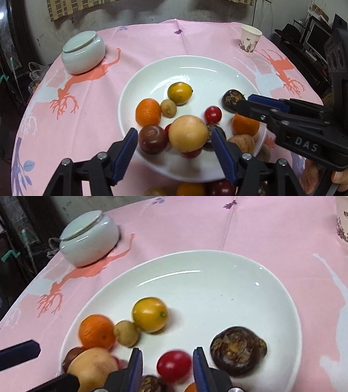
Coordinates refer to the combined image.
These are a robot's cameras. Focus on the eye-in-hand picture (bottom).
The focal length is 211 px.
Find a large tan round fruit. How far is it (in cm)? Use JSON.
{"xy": [91, 370], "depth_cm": 14.8}
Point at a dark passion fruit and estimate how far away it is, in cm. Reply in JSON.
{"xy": [238, 346], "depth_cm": 16.0}
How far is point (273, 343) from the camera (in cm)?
17.1
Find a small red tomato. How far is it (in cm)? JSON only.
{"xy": [173, 366], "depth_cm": 17.3}
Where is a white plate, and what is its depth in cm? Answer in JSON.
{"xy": [205, 273], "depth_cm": 26.0}
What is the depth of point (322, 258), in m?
0.219
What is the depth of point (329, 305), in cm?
17.9
